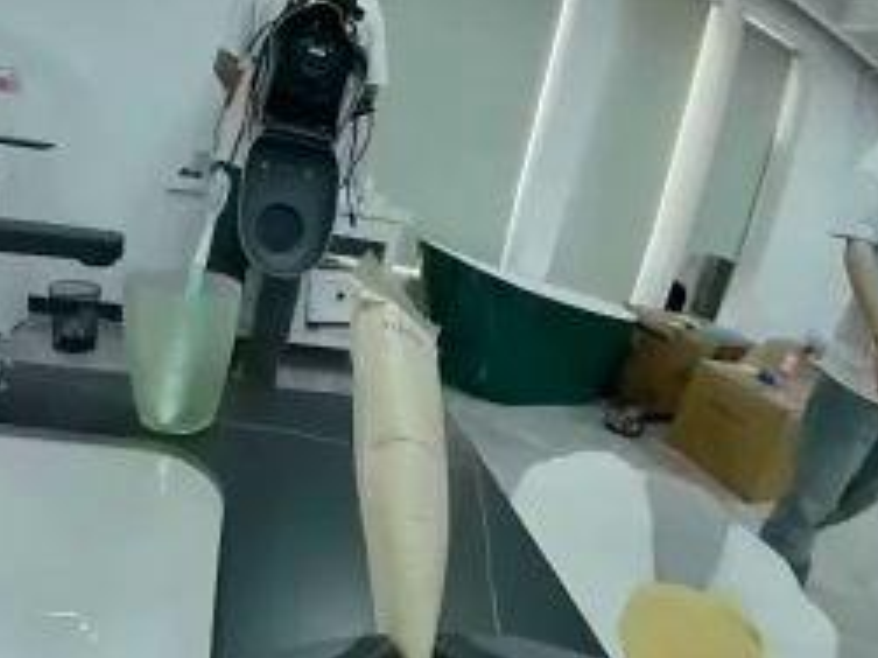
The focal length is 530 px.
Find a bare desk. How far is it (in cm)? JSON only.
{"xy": [313, 537], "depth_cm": 28.5}
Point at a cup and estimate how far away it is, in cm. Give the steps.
Position in the image: (176, 351)
Endpoints: (127, 351), (232, 351)
Apparent size = 232 - 127 = 105 px
Actual size ≈ 6.7 cm
Distance = focal length × actual size / apparent size = 530 × 6.7 / 105 = 33.8 cm
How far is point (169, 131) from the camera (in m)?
2.24
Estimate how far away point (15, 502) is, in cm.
25.4
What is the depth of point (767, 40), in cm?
284.6
